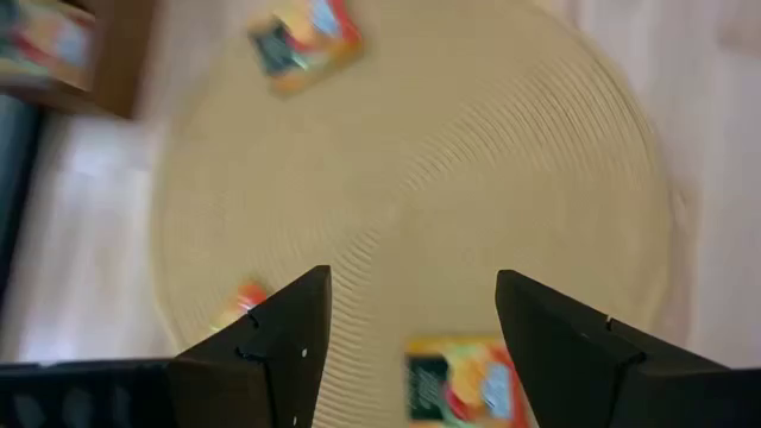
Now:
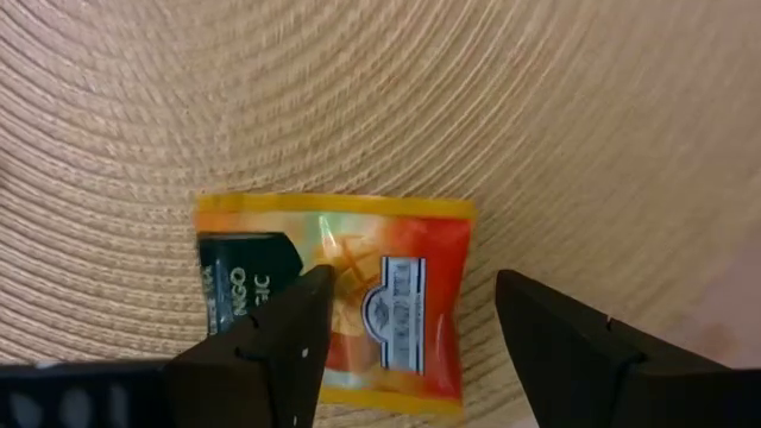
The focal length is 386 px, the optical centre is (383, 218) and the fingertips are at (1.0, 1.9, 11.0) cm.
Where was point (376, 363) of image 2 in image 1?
[491, 416]
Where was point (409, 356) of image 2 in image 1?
[506, 411]
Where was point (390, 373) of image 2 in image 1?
[498, 422]
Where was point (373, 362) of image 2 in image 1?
[489, 416]
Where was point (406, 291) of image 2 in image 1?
[501, 379]
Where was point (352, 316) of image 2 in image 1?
[474, 393]
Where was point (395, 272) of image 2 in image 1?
[496, 370]
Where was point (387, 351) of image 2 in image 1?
[494, 409]
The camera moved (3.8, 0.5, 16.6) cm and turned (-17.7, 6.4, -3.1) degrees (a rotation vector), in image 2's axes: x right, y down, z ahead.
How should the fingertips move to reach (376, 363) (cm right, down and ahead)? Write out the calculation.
Match in image 1: (491, 416)
Lens distortion: small
Corrected for the turn = (491, 416) rotated by (17.7, -6.4, 3.1) degrees = (431, 283)
Disparity in y = 283 - 363 = -80 px
Pixels from centre = 283 - 218 = 65 px
Depth = (focal length * move down - pixels from centre * move ahead) / disparity = (386 * 0.5 - 65 * 16.6) / (-80) = (193 - 1079) / (-80) = -886 / (-80) = 11.1 cm
Right of the camera = (x - centre x) * depth / focal length = (376 - 383) * 11.1 / 386 = -0.2 cm
Down from the camera = (y - centre y) * depth / focal length = (363 - 218) * 11.1 / 386 = 4.2 cm
From the fingertips = (right, down, depth) - fingertips = (-0.2, 4.2, 11.1) - (1.0, 1.9, 11.0) = (-1.2, 2.3, 0.1) cm
Would closing now pinch that exact spot? no
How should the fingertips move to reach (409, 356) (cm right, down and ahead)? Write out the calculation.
Match in image 1: (506, 411)
Lens distortion: small
Corrected for the turn = (506, 411) rotated by (17.7, -6.4, 3.1) degrees = (444, 280)
Disparity in y = 280 - 356 = -76 px
Pixels from centre = 280 - 218 = 62 px
Depth = (focal length * move down - pixels from centre * move ahead) / disparity = (386 * 0.5 - 62 * 16.6) / (-76) = (193 - 1029.2) / (-76) = -836.2 / (-76) = 11.0 cm
Right of the camera = (x - centre x) * depth / focal length = (409 - 383) * 11.0 / 386 = 0.7 cm
Down from the camera = (y - centre y) * depth / focal length = (356 - 218) * 11.0 / 386 = 3.9 cm
From the fingertips = (right, down, depth) - fingertips = (0.7, 3.9, 11.0) - (1.0, 1.9, 11.0) = (-0.3, 2.0, 0.0) cm
Would closing now pinch that exact spot? no
